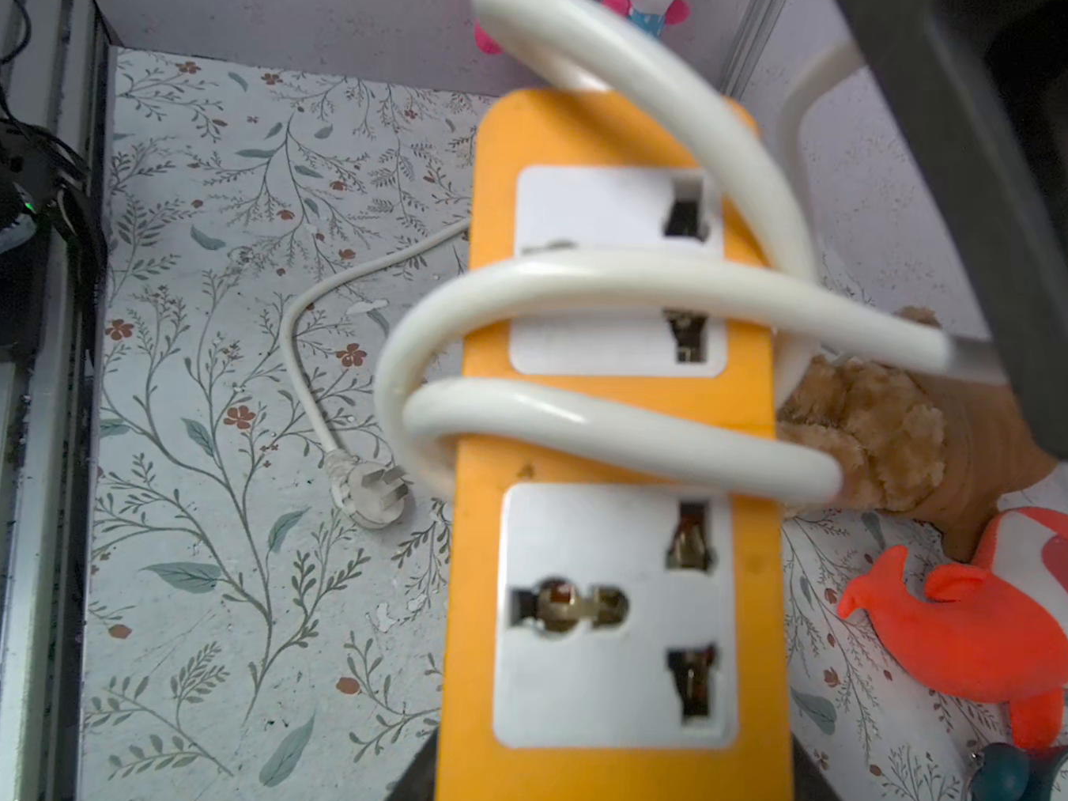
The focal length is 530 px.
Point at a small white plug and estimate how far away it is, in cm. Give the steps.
Position in the image: (368, 488)
Opposite edges: (329, 481), (406, 505)
Span in the image = sqrt((406 - 329)^2 + (505 - 481)^2) = 81 px
Actual span: about 4.5 cm
Depth = focal length * actual span / span in the image = 530 * 4.5 / 81 = 29.4 cm
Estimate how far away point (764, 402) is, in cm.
8.1
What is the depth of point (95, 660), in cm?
24.2
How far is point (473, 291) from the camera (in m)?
0.077
